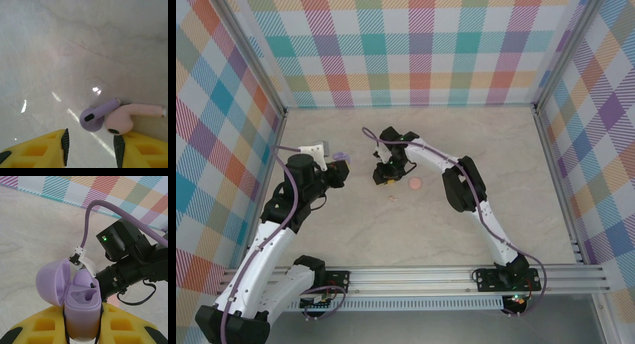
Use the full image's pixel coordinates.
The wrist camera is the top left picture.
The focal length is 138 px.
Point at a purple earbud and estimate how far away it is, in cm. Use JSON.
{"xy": [96, 115], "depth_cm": 8.6}
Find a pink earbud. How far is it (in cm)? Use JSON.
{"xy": [129, 117], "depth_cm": 7.9}
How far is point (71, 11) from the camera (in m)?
0.085
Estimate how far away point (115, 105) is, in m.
0.084
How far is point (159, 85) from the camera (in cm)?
7.0
